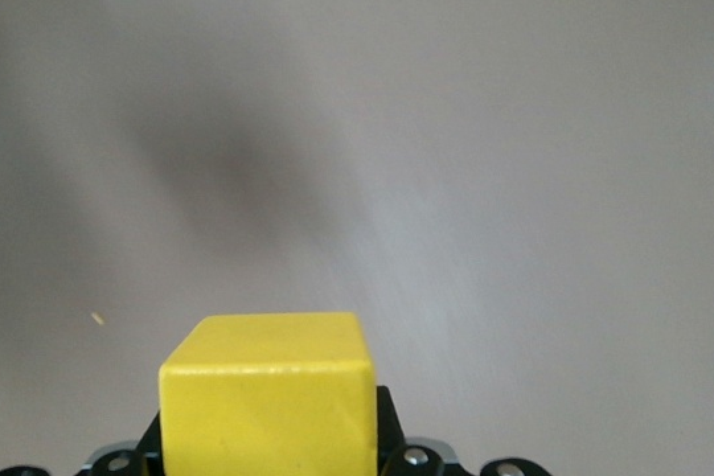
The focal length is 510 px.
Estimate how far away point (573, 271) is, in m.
0.353
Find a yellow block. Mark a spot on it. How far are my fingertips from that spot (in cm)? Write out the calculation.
Where the fingertips would meet: at (280, 410), depth: about 16.4 cm
Yellow block: at (267, 394), depth: about 11.4 cm
Ahead = object depth - fingertip depth = 11.4 - 16.4 = -5.0 cm
Right of the fingertips: about 0.0 cm
Down from the fingertips: about -2.2 cm
Distance = sqrt(ahead^2 + right^2 + down^2) = sqrt((-5.0)^2 + 0.0^2 + (-2.2)^2) = 5.5 cm
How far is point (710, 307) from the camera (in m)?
0.353
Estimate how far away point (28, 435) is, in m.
0.367
